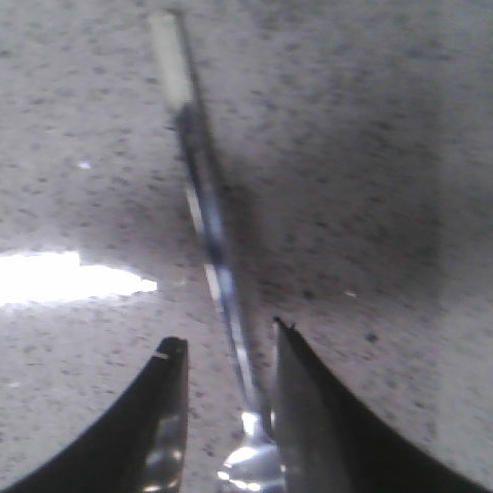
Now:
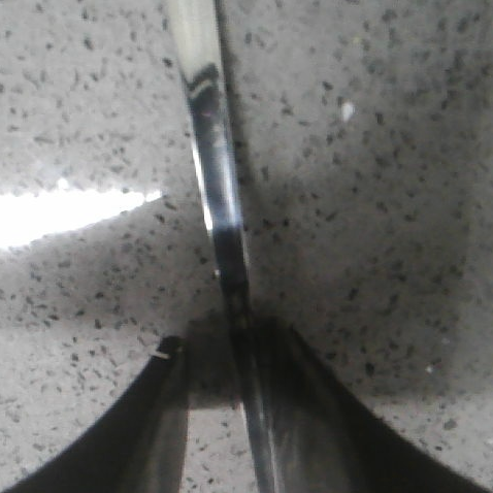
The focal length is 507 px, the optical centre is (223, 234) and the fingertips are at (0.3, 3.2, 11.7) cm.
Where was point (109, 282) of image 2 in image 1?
[118, 236]
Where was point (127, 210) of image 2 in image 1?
[128, 183]
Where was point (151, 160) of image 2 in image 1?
[143, 146]
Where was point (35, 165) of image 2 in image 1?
[63, 153]
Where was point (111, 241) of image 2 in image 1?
[118, 206]
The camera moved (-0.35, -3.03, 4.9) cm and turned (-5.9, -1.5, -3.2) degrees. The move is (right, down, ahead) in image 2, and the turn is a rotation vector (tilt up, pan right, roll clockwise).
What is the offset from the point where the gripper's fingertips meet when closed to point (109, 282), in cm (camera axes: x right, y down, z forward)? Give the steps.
Same point in image 1: (118, 236)
Lens distortion: small
Without the rotation = (118, 236) rotated by (5.9, 1.5, 3.2) degrees = (133, 178)
Parallax in y = 178 - 282 = -104 px
Pixels from centre = 178 - 234 = -56 px
Depth = (focal length * move down - pixels from centre * move ahead) / parallax = (507 * (-3.03) - (-56) * 4.9) / (-104) = (-1536.21 - (-274.4)) / (-104) = -1261.81 / (-104) = 12.1 cm
Right of the camera = (x - centre x) * depth / focal length = (109 - 223) * 12.1 / 507 = -2.7 cm
Down from the camera = (y - centre y) * depth / focal length = (282 - 234) * 12.1 / 507 = 1.1 cm
From the fingertips = (right, down, depth) - fingertips = (-2.7, 1.1, 12.1) - (0.3, 3.2, 11.7) = (-3.0, -2.1, 0.4) cm
Is that point where the fingertips would close? no
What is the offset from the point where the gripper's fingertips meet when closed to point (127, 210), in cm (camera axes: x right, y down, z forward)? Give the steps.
Same point in image 1: (128, 183)
Lens distortion: small
Without the rotation = (128, 183) rotated by (5.9, 1.5, 3.2) degrees = (145, 125)
Parallax in y = 125 - 210 = -85 px
Pixels from centre = 125 - 234 = -109 px
Depth = (focal length * move down - pixels from centre * move ahead) / parallax = (507 * (-3.03) - (-109) * 4.9) / (-85) = (-1536.21 - (-534.1)) / (-85) = -1002.11 / (-85) = 11.8 cm
Right of the camera = (x - centre x) * depth / focal length = (127 - 223) * 11.8 / 507 = -2.2 cm
Down from the camera = (y - centre y) * depth / focal length = (210 - 234) * 11.8 / 507 = -0.6 cm
From the fingertips = (right, down, depth) - fingertips = (-2.2, -0.6, 11.8) - (0.3, 3.2, 11.7) = (-2.5, -3.8, 0.1) cm
Is that point where the fingertips would close? no
